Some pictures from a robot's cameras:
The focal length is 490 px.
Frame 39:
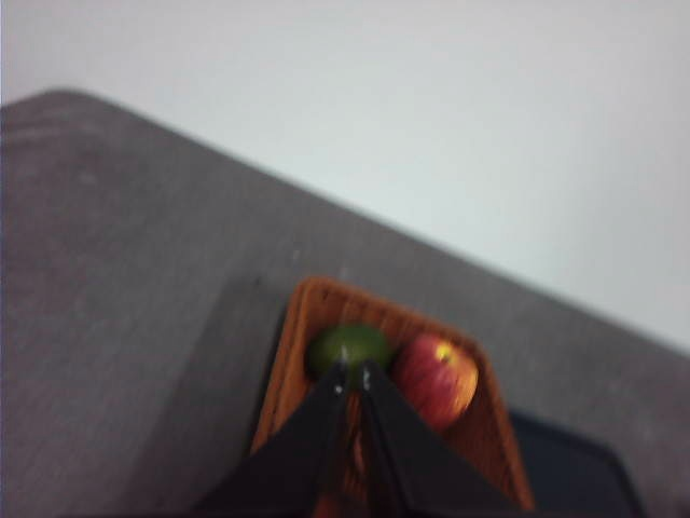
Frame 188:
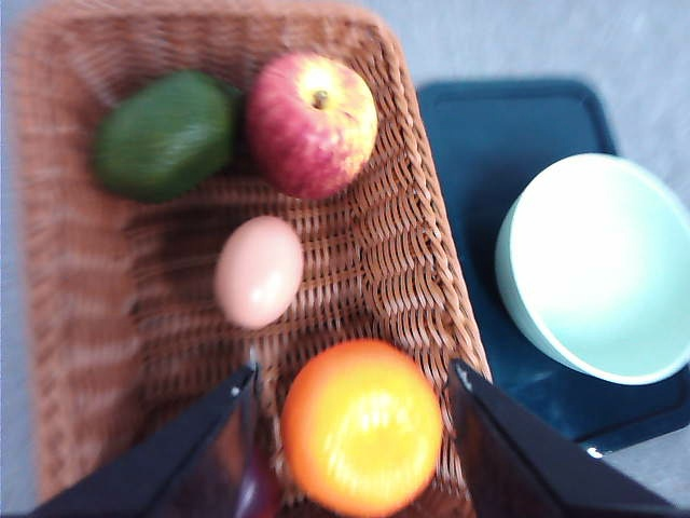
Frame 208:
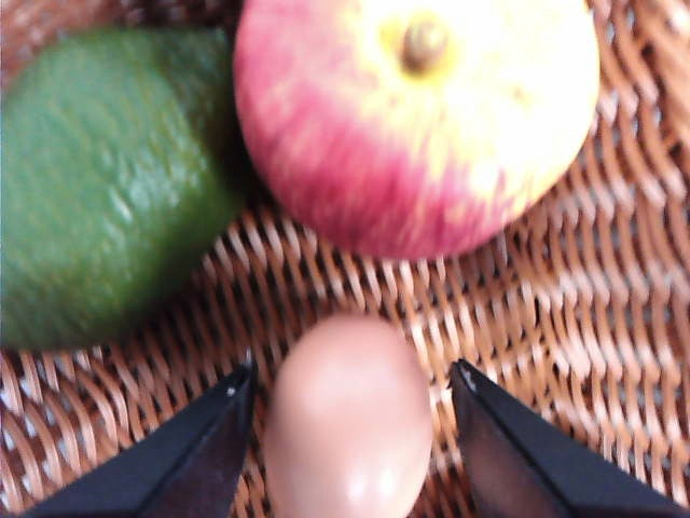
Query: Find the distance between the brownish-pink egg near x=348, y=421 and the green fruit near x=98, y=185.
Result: About 0.071m apart.
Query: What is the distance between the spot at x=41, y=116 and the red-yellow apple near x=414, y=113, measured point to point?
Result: approx 0.067m
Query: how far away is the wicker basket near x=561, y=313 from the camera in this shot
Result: Somewhere near 0.141m.
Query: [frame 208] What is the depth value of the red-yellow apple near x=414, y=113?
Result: It's roughly 0.077m from the lens.
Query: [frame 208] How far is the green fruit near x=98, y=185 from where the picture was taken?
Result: That's 0.093m.
